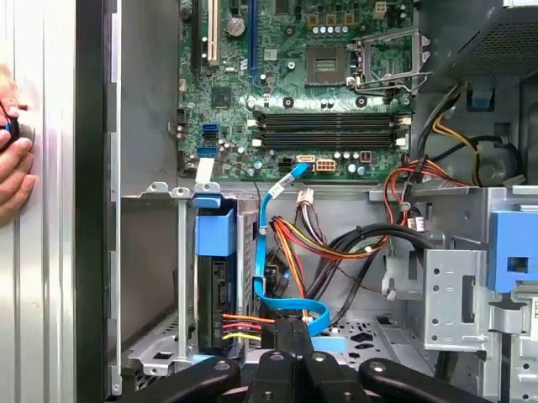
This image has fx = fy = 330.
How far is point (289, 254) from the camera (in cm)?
29.4
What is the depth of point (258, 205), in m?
0.305
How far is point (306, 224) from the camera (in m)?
0.334
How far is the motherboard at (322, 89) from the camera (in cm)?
33.7
